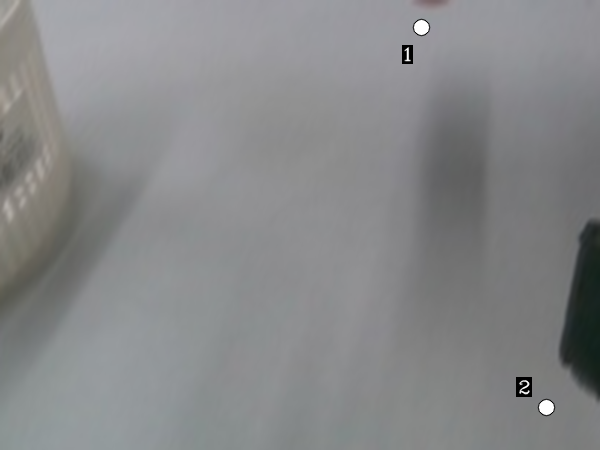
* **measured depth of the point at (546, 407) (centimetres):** 22
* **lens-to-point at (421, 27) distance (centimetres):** 40
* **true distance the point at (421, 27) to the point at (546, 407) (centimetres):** 25
